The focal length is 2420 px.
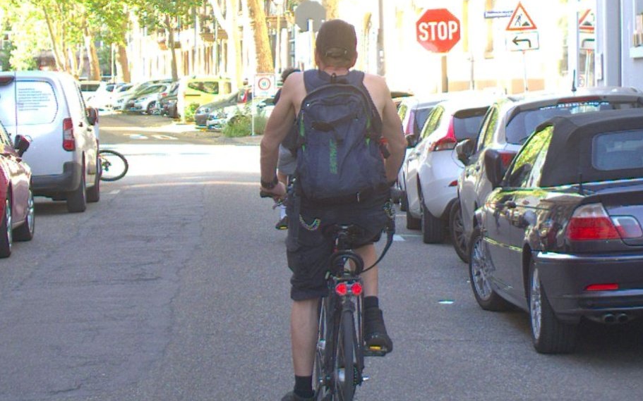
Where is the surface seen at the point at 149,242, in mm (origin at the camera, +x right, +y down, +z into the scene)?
(-1652, 406, 23323)

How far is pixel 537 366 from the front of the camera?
13.4 meters

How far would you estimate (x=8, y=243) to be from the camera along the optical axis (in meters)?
21.7

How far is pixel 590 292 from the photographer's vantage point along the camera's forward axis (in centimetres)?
1309

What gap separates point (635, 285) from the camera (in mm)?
13101

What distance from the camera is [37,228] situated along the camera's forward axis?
2462 cm

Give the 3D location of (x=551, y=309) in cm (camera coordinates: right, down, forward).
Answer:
(132, 62, 1399)

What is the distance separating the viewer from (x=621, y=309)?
13.0 meters

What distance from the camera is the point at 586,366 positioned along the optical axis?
531 inches

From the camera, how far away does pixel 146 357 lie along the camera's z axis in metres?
13.3

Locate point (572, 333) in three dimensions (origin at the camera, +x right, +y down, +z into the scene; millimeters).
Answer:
(1410, 743, 13626)

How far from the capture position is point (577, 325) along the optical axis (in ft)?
44.5
